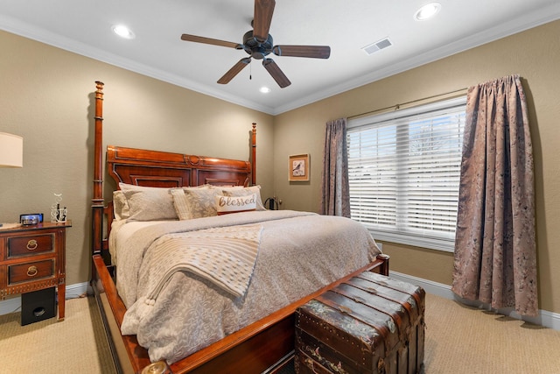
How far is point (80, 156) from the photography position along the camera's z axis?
2.60 metres

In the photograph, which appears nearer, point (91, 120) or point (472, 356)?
point (472, 356)

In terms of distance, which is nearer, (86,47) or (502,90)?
(502,90)

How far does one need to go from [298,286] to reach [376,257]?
1.15 metres

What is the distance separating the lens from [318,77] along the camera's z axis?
3316mm

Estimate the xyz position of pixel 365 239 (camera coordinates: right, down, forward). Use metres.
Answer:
(0.83, 0.51, 2.28)

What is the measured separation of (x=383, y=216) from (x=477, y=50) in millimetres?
2050

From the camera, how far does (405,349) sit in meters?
1.36

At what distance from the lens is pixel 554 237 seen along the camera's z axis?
202cm

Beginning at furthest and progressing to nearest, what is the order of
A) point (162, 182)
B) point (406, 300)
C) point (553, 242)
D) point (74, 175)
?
point (162, 182), point (74, 175), point (553, 242), point (406, 300)

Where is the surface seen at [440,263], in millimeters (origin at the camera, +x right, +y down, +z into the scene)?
(1810, 858, 2645)

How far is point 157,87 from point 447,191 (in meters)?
3.84

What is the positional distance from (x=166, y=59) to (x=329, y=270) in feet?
9.90

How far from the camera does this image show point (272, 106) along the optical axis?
448 centimetres

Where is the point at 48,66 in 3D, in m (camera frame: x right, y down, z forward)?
(-2.39, -1.25, 2.42)

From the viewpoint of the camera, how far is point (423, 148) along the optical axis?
2.80m

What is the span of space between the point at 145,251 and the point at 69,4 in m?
2.28

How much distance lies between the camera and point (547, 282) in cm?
204

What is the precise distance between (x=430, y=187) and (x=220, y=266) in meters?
2.62

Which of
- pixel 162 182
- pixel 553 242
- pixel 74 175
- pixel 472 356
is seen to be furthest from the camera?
pixel 162 182

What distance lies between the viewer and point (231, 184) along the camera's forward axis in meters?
3.84

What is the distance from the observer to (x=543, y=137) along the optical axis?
2.07 metres

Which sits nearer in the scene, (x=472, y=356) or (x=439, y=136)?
(x=472, y=356)
